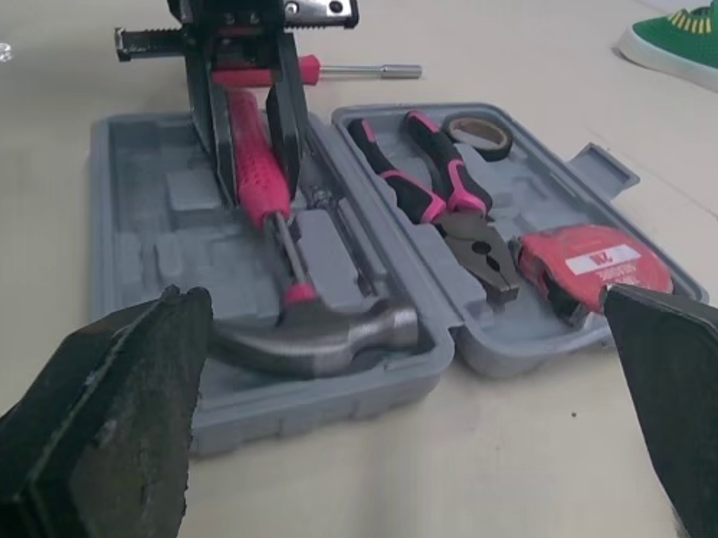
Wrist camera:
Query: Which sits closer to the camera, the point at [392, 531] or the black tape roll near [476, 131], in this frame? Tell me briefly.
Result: The point at [392, 531].
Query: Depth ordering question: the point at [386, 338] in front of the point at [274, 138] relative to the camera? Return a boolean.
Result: true
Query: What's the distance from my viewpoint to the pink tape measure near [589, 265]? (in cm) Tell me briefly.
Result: About 25.1 cm.
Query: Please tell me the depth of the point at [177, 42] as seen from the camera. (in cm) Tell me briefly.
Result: 24.9 cm, roughly.
